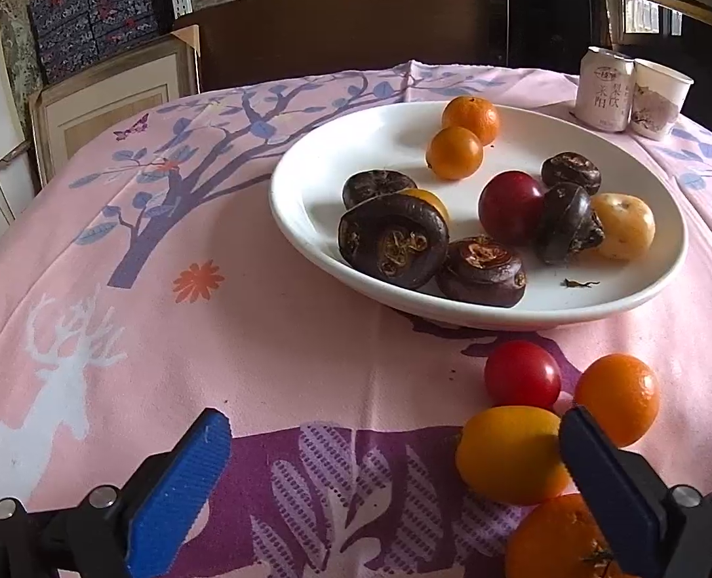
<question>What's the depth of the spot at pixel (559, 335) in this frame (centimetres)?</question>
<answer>Depth: 17.1 centimetres.</answer>
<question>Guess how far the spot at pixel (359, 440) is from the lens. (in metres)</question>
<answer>Roughly 0.146 metres from the viewpoint.</answer>
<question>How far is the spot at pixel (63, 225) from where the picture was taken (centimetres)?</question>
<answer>It's roughly 29.2 centimetres from the lens.</answer>
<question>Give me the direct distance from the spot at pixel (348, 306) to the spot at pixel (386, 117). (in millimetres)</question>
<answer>Around 187 millimetres, point to point.</answer>
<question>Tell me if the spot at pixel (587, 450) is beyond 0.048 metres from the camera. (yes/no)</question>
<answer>Yes.</answer>
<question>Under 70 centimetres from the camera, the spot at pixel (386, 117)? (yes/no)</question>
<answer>Yes.</answer>
